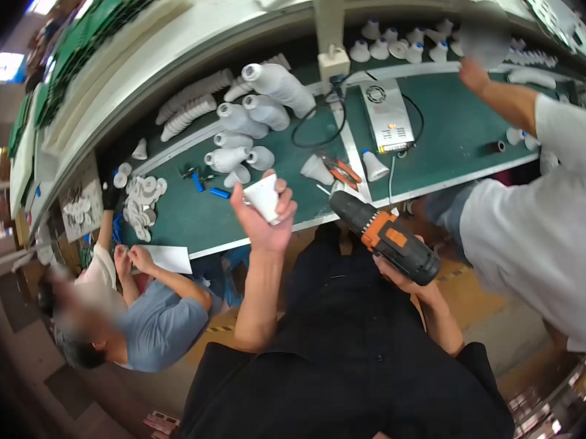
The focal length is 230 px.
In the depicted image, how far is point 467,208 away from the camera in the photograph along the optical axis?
1.815 ft

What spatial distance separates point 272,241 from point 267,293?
0.318 feet

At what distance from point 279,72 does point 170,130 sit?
541 mm

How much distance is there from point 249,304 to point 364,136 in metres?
0.546

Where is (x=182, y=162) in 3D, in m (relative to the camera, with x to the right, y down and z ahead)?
(-0.407, -0.209, 0.738)

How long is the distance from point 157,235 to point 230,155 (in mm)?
534

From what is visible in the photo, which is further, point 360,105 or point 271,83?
point 360,105

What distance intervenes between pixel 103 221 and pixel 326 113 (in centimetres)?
100.2

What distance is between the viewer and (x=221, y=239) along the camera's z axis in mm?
760

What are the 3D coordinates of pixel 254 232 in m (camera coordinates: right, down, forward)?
(-0.063, 0.021, 0.366)

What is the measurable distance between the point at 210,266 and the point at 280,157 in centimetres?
62.5

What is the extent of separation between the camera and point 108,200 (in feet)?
2.430

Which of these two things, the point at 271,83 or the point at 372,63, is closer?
the point at 271,83

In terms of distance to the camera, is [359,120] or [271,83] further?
[359,120]

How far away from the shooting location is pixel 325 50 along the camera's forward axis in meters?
0.352

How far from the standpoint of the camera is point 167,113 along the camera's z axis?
677 mm

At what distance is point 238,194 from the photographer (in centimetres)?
34.9

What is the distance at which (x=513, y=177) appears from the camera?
2.388 ft

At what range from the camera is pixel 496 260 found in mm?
413

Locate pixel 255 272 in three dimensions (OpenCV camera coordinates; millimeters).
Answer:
(-66, 92, 383)

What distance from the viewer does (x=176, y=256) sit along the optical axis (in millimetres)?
789
